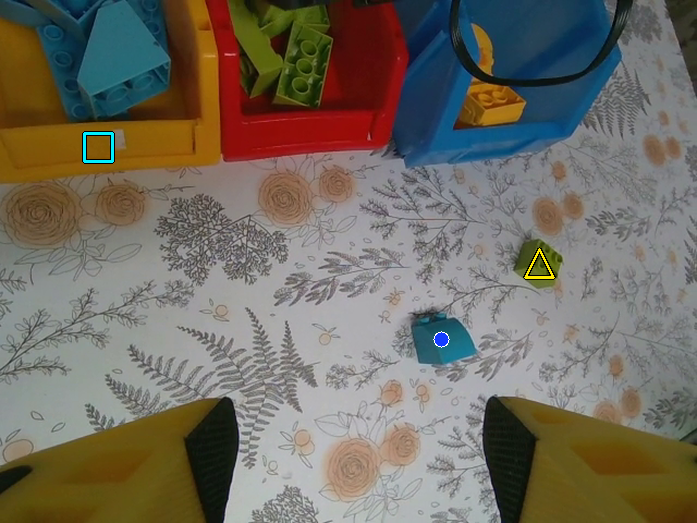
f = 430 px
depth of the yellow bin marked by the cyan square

~0.227 metres.

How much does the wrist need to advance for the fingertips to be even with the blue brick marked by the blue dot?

~0.182 metres.

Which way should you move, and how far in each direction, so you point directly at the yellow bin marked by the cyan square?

0.140 metres to the left and 0.028 metres up.

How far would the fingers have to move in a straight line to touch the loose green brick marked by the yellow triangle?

~0.321 metres.

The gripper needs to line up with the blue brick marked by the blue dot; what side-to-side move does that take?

0.062 metres to the right.

